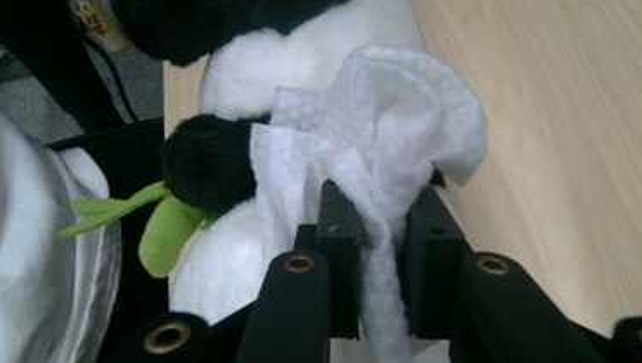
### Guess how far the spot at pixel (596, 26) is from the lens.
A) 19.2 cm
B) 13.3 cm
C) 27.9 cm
C

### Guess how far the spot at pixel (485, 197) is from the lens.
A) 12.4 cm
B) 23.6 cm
B

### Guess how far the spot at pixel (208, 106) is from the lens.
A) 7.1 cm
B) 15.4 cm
B

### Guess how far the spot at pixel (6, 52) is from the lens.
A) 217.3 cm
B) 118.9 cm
B

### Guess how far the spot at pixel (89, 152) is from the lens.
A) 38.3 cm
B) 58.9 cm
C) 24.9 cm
A

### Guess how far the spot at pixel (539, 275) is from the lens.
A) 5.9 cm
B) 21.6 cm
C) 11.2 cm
B

